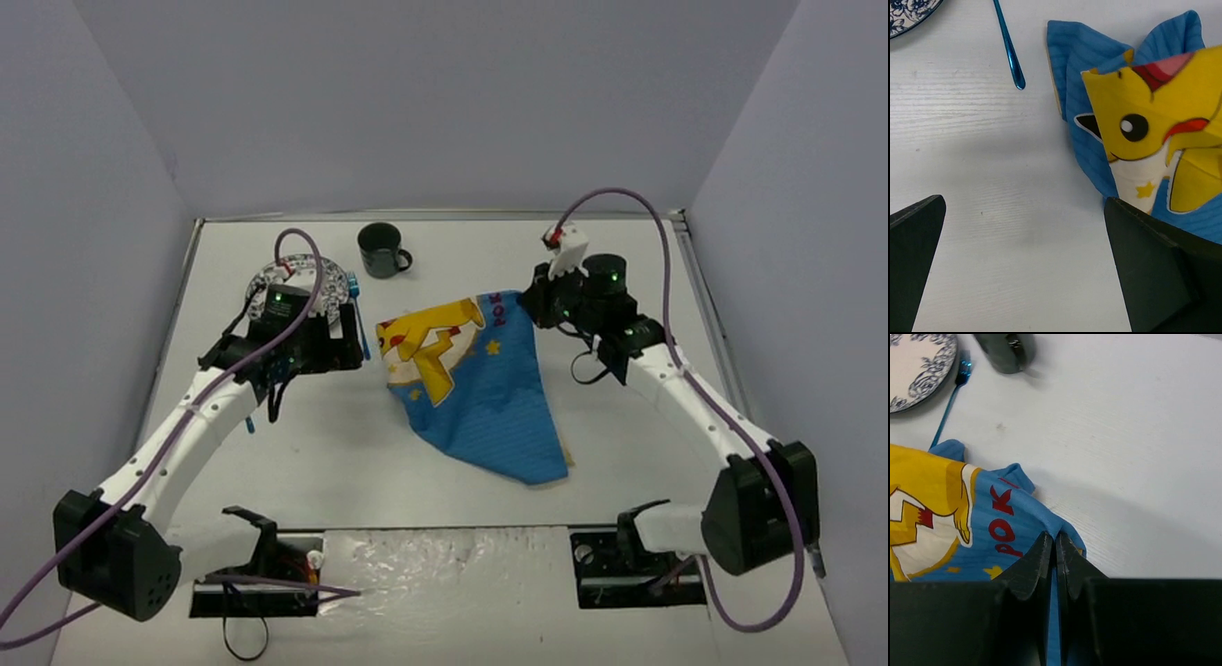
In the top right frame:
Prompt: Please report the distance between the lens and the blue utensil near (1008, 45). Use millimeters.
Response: 273 mm

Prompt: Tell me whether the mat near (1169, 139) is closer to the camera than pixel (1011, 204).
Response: Yep

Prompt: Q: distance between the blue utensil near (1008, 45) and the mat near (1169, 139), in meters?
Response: 0.184 m

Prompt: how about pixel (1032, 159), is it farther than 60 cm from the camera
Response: Nope

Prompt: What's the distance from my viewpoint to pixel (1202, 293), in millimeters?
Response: 66 mm

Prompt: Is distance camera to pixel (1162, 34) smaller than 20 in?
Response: Yep

